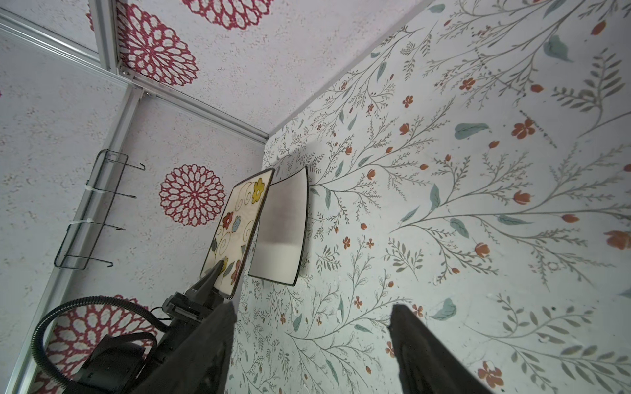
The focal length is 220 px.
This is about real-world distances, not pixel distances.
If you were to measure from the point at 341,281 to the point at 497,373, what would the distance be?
7.35 inches

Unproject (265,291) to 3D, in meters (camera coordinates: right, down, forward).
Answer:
(-0.108, 0.211, 0.499)

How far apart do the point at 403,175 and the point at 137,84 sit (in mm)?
685

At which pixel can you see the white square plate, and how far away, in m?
(279, 231), 0.489 m

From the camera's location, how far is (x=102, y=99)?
0.544 metres

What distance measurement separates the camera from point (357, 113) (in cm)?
39.7

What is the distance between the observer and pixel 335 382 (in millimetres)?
296

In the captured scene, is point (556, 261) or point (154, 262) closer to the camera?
point (556, 261)

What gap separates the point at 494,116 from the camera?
223 mm

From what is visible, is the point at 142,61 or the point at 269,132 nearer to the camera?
the point at 142,61

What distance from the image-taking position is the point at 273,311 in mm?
456

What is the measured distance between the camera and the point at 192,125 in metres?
0.666

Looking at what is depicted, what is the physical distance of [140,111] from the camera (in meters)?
0.587

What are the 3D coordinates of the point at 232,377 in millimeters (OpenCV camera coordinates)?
(-193, 414, 525)

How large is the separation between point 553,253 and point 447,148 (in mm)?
127

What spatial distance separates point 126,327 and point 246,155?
520mm

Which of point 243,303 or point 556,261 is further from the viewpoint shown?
point 243,303

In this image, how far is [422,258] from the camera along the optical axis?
245 millimetres
